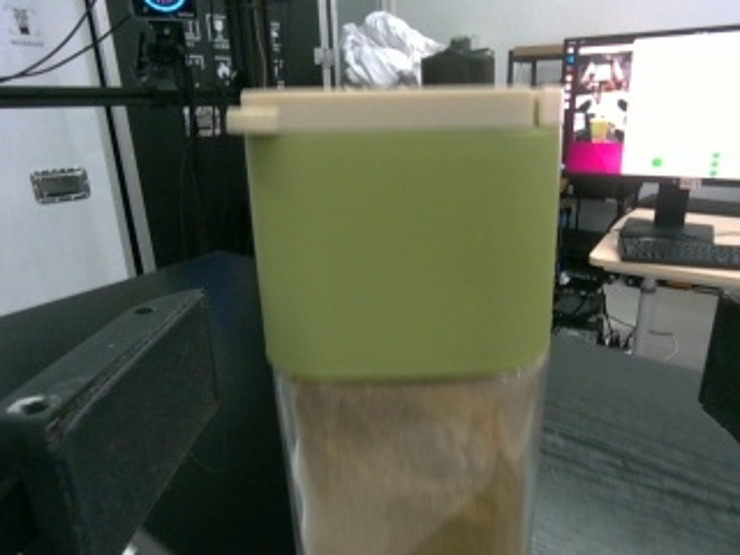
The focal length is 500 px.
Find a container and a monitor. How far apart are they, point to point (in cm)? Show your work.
Container: pixel (403, 287), depth ≈ 8.8 cm
Monitor: pixel (720, 105), depth ≈ 115.9 cm
Offset in the image plane ≈ 82.3 cm
Depth offset = 115.9 - 8.8 = 107.1 cm
Straight-line distance = √(offset in the image plane² + depth offset²) = √(82.3² + 107.1²) = 135.1 cm
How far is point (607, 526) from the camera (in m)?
0.151
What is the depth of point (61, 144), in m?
1.610
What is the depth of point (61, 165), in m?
1.617
